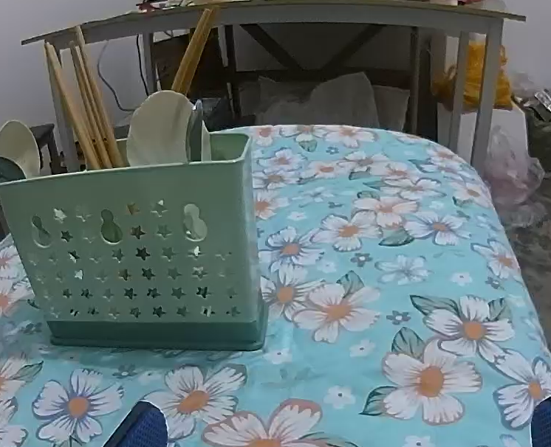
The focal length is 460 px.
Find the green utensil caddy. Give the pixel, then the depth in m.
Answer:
(139, 270), 0.297 m

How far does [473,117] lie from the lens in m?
1.539

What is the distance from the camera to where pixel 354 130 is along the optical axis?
2.164 ft

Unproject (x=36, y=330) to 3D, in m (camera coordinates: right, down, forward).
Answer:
(-0.209, 0.083, 0.345)

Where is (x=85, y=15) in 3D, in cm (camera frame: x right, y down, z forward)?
(-94.1, -100.9, 189.0)

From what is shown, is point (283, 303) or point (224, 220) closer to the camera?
point (224, 220)

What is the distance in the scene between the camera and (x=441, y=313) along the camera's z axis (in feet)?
1.050

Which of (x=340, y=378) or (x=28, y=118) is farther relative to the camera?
(x=28, y=118)

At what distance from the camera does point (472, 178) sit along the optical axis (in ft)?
1.854

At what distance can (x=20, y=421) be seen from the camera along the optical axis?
25.7 cm

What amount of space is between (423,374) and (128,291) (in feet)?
0.690

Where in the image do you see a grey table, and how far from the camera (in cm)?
(280, 15), 89.8 cm

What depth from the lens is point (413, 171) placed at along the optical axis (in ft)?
1.820

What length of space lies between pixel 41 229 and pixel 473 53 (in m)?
1.894

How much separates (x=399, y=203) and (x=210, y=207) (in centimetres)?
26.4

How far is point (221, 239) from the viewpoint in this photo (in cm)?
28.1

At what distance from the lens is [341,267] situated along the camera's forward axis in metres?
0.386

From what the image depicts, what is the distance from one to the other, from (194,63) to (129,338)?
7.91 inches

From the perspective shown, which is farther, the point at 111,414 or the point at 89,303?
the point at 89,303
